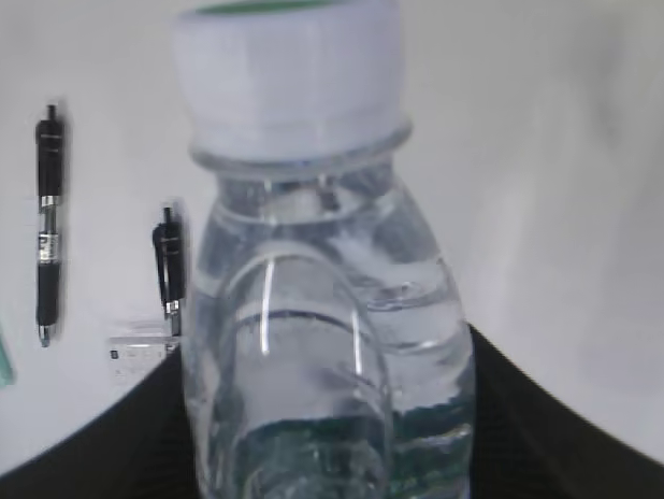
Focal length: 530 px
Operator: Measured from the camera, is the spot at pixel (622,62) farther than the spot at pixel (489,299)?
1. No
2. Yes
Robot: 1
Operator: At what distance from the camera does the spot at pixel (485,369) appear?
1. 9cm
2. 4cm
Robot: 1
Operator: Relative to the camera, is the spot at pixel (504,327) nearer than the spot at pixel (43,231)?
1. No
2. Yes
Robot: 2
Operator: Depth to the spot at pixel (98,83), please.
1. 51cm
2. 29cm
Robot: 2
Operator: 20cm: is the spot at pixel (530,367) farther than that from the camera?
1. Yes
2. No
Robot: 1
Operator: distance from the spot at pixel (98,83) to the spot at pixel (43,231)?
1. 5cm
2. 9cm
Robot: 2
